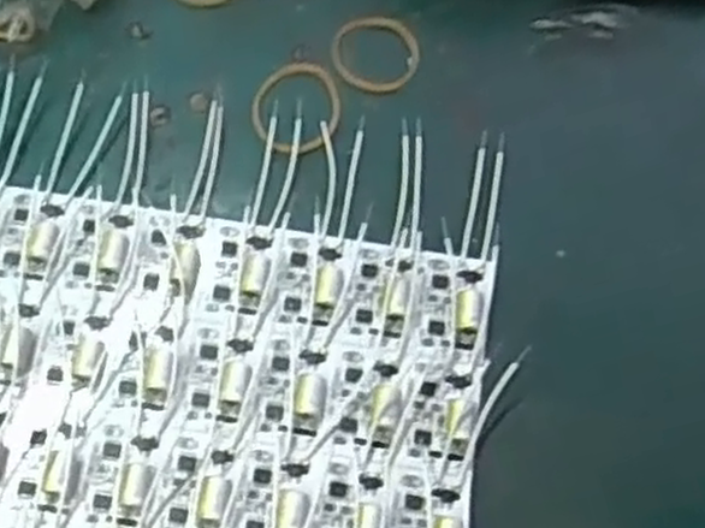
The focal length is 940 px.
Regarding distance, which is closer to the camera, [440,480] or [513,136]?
[440,480]

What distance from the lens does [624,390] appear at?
0.297 metres

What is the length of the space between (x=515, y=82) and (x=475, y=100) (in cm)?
1.6

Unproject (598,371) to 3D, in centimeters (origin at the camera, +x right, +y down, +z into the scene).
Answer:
(7.5, 3.4, 29.7)

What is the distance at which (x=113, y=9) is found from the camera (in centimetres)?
32.6

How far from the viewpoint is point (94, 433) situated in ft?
0.878

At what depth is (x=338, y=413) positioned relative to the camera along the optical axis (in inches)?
11.01

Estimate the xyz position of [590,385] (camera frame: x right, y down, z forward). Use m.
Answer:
(0.072, 0.038, 0.293)

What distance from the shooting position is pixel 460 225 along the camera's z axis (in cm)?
30.6

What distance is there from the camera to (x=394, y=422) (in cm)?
27.4

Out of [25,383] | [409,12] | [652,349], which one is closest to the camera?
[25,383]

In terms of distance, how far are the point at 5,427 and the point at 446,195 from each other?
0.509 feet

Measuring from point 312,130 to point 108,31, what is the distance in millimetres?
80

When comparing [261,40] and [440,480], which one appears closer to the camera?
[440,480]

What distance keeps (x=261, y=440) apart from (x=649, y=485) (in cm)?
11.6

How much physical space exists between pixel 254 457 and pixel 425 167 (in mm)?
109

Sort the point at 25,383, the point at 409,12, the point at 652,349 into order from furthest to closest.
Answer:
the point at 409,12 > the point at 652,349 > the point at 25,383

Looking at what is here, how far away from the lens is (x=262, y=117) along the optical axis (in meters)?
0.314

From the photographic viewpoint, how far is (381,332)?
0.290 meters

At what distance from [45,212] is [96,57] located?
2.30 inches

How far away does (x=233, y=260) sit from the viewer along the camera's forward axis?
0.294m

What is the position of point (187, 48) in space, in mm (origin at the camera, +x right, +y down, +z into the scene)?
(-57, -73, 324)

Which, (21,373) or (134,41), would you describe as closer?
(21,373)
